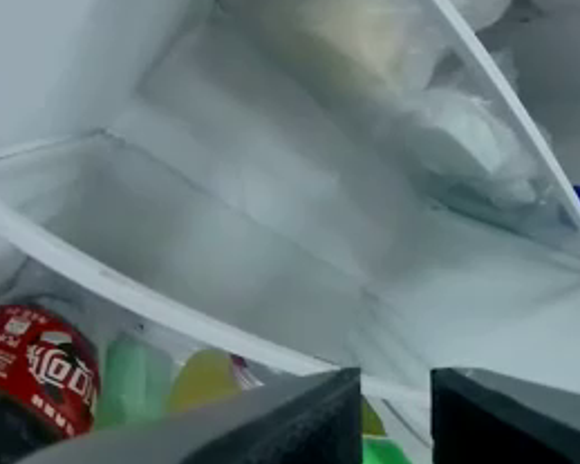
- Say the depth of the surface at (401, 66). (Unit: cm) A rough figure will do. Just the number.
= 24
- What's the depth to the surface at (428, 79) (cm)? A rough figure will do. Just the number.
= 24
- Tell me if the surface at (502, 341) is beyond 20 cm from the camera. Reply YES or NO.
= YES
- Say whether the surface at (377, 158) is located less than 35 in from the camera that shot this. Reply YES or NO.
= YES
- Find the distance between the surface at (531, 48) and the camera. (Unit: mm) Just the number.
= 301
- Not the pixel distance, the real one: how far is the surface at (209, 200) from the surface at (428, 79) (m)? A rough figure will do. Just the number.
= 0.27
